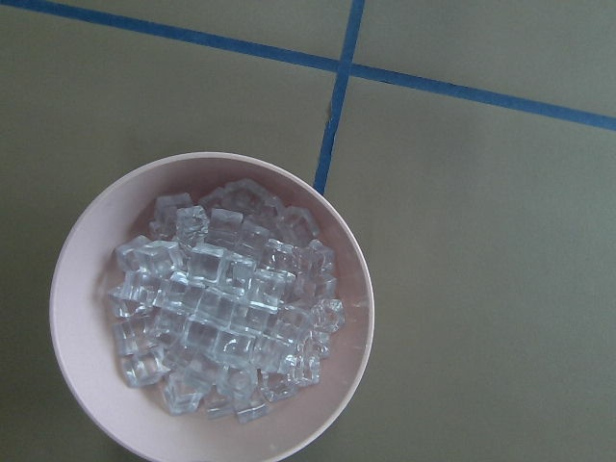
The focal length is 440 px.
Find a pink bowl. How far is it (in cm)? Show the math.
Location: (78, 318)
Edge pixels: (49, 307), (373, 307)
Apparent size = 373 − 49 = 324 px
Real size ≈ 20.2 cm
Distance from the camera = focal length × real size / apparent size = 440 × 20.2 / 324 = 27.4 cm
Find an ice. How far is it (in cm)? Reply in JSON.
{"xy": [217, 298], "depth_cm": 31.2}
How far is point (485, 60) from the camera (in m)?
0.363
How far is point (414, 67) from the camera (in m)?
0.364
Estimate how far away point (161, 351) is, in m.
0.326
